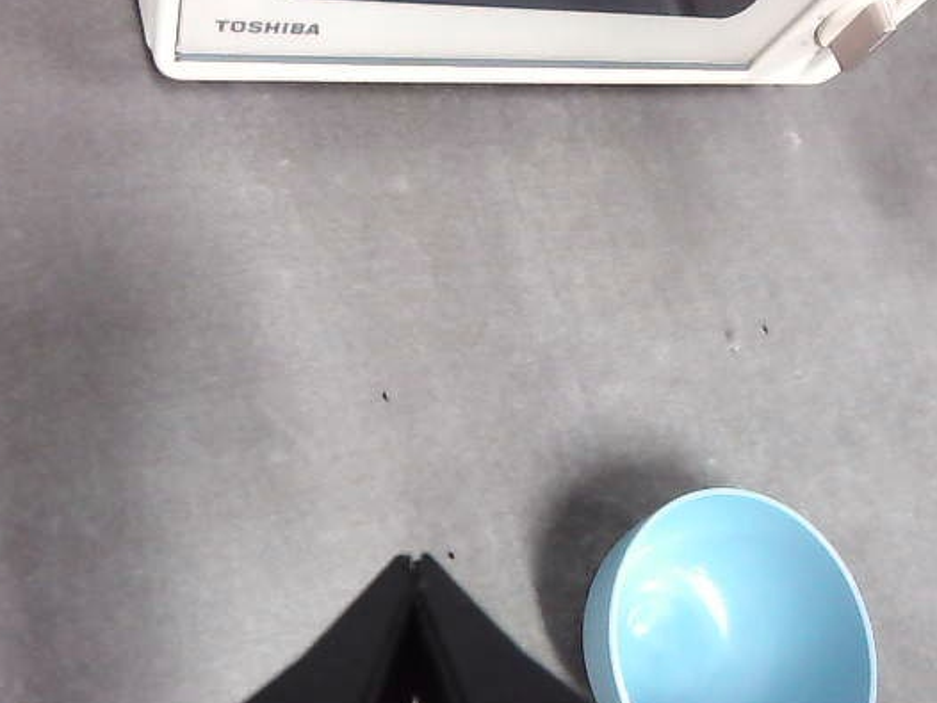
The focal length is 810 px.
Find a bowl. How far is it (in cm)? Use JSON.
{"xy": [729, 616], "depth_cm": 36.7}
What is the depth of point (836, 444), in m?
0.420
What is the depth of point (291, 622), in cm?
30.8
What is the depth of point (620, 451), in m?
0.378
